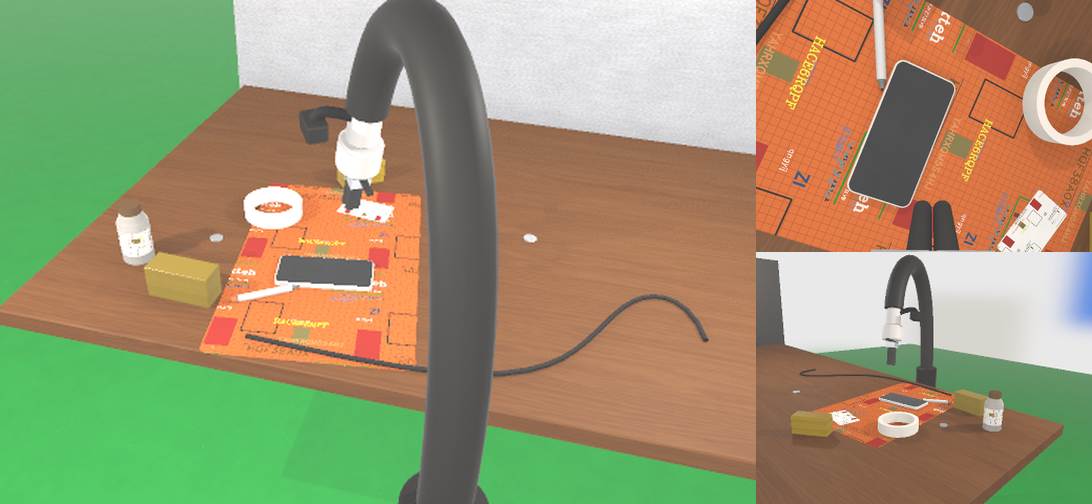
Input: Identify whichever of the phone located at (x=902, y=135) and the card located at (x=1033, y=226) lies farther from the camera.
Output: the card
Input: Identify whichever of the pen located at (x=879, y=42) and the coin located at (x=1024, y=12) lies farther from the camera.
Output: the coin
Input: Identify whichever of pixel (x=1015, y=210) and pixel (x=869, y=172) lies farther from the camera.
Output: pixel (x=1015, y=210)
Input: Give me the depth of pixel (x=845, y=215). (in metres) Roughly is fine.
Output: 0.23 meters
